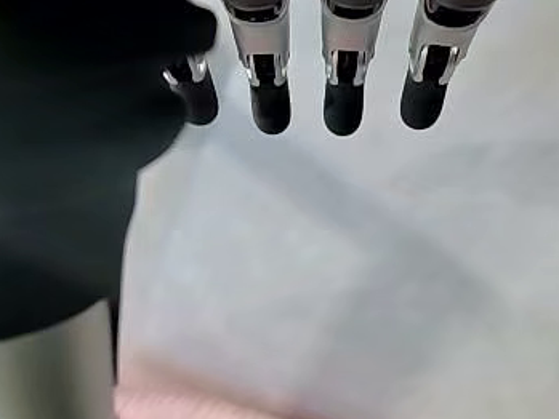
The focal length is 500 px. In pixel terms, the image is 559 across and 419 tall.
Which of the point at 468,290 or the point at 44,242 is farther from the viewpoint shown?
the point at 468,290

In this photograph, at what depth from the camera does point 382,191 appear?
0.287 m

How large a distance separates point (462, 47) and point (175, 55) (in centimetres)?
10.4

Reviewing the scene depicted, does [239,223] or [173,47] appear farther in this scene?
[239,223]

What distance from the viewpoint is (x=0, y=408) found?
0.071m

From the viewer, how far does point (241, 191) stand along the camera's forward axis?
0.998ft

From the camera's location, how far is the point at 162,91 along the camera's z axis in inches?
2.63

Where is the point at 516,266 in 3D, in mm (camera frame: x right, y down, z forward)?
(139, 33, 286)

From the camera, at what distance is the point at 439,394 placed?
326 millimetres

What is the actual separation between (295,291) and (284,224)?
0.047 meters

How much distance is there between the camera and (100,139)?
6.3 cm

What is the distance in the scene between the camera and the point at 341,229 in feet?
0.985

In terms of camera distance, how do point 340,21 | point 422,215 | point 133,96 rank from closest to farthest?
point 133,96 → point 340,21 → point 422,215

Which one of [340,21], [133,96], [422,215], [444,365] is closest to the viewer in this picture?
[133,96]

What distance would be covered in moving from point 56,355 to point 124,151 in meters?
0.030

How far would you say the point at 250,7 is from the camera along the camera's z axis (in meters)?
0.123

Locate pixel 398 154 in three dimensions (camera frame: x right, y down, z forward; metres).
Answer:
(0.066, -0.031, 0.277)

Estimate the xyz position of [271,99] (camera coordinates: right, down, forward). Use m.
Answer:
(-0.003, -0.036, 0.169)

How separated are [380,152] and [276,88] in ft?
0.413

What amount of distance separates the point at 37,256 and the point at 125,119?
2.1 centimetres

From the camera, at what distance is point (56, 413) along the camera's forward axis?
74 mm

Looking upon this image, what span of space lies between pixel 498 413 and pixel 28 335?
1.097 feet

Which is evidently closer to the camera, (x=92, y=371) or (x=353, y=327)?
(x=92, y=371)
